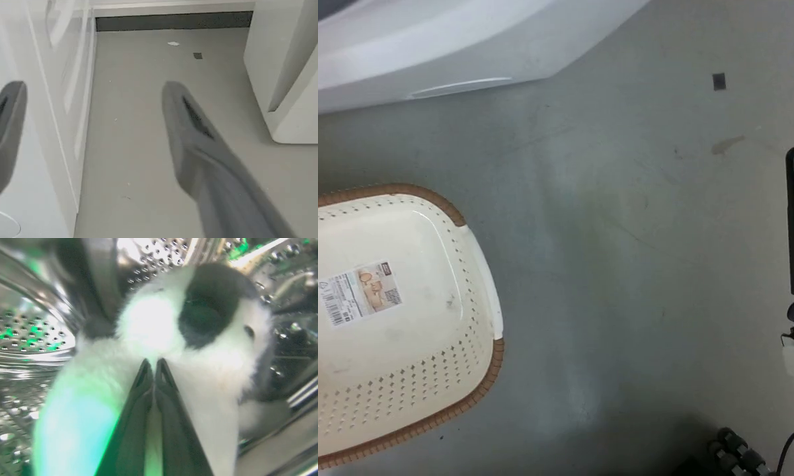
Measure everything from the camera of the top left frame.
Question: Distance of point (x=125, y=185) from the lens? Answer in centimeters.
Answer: About 55.1 cm

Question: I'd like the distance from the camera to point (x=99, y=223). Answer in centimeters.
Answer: About 50.9 cm

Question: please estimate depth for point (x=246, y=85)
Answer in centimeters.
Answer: About 70.3 cm

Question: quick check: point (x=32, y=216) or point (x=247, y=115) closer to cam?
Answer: Point (x=32, y=216)

